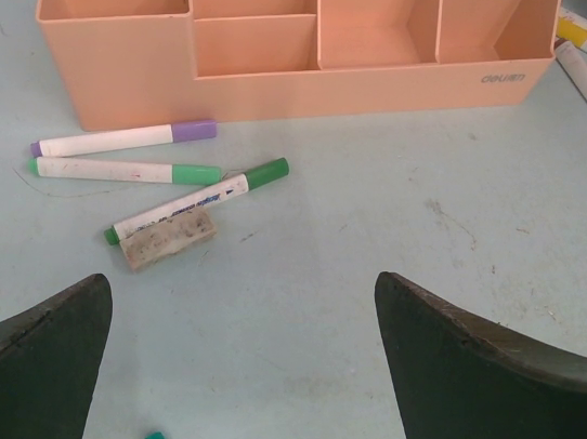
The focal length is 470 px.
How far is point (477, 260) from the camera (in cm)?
28.3
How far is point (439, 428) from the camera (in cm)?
10.2
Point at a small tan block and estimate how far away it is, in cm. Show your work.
Pixel: (155, 243)
Opposite edges: (126, 256), (210, 219)
Span in pixels = √((210 - 126)² + (256 - 219)²) = 92 px
True span ≈ 5.3 cm
Distance from the camera = focal length × true span / span in pixels = 470 × 5.3 / 92 = 27.1 cm
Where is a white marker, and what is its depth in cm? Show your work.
Pixel: (157, 135)
Opposite edges: (32, 151), (215, 127)
Span in pixels = √((215 - 32)² + (151 - 127)²) = 185 px
True span ≈ 12.1 cm
Distance from the camera = focal length × true span / span in pixels = 470 × 12.1 / 185 = 30.7 cm
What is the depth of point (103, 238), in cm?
28.2
